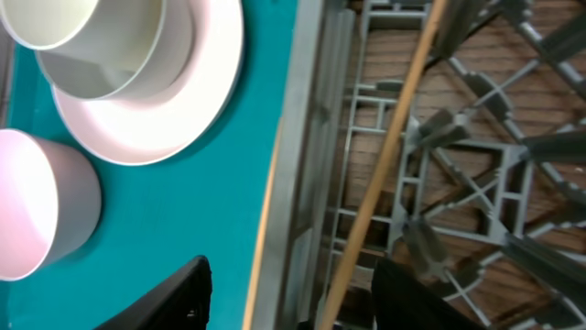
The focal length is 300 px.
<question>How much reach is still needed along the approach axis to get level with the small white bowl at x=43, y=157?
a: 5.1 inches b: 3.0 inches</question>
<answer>a</answer>
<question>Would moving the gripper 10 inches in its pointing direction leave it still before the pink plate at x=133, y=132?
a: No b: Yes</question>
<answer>a</answer>
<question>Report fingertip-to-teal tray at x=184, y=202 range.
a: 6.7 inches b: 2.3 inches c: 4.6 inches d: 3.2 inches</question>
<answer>a</answer>
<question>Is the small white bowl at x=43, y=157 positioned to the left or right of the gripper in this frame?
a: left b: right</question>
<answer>a</answer>
